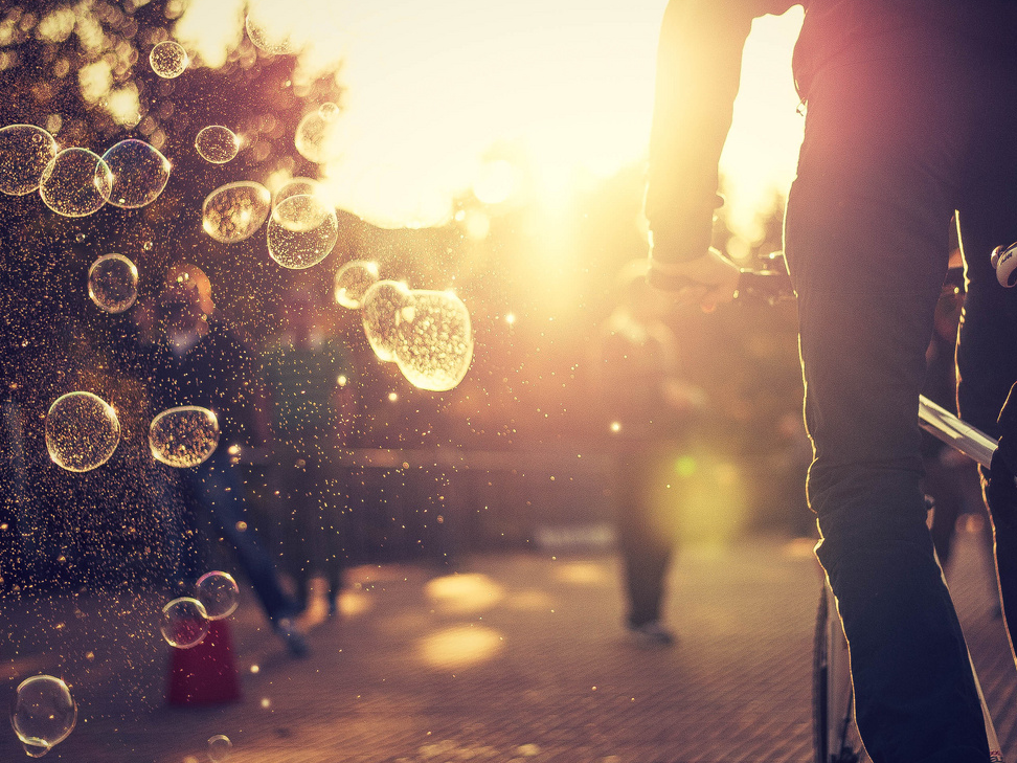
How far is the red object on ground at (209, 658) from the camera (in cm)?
609.8
